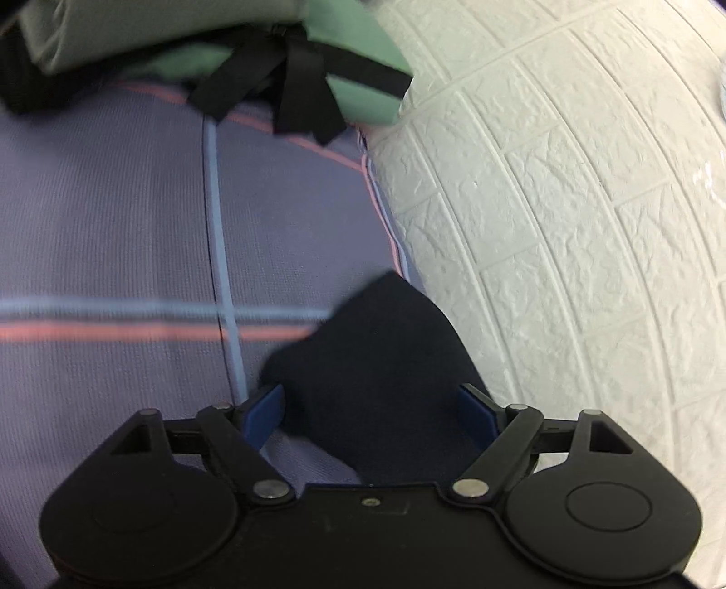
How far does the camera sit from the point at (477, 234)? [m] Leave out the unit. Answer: 0.310
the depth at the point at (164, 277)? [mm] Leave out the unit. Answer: 123
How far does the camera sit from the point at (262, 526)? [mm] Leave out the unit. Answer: 48
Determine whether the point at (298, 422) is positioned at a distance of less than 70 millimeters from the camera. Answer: Nope.
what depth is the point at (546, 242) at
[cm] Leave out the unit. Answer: 27.1
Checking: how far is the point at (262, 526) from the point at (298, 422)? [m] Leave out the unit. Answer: 0.100
